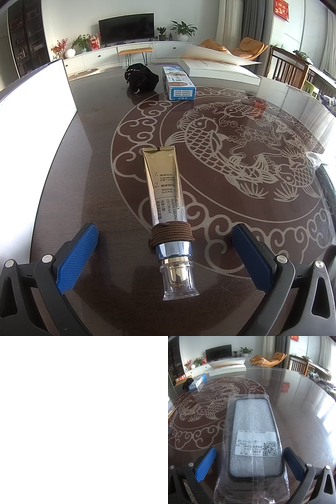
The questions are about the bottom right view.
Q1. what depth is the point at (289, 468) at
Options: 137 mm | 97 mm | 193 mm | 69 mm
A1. 97 mm

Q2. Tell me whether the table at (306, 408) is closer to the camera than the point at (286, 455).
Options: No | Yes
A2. No

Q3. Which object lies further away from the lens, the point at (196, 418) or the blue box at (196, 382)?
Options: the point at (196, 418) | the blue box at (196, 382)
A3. the blue box at (196, 382)

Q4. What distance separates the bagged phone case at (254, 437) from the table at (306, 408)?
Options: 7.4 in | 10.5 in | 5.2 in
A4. 7.4 in

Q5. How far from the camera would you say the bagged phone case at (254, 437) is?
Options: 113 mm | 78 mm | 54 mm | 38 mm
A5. 113 mm

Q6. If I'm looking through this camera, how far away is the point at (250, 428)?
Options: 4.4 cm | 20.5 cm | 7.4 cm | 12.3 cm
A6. 12.3 cm

